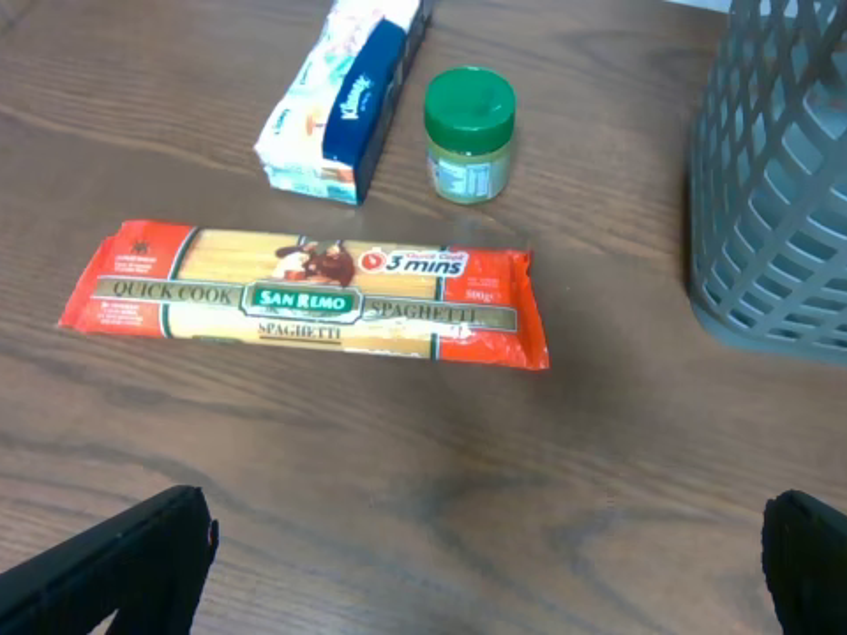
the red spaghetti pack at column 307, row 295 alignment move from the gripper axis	11.9 cm left / 8.3 cm down
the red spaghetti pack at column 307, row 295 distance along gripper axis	27.9 cm
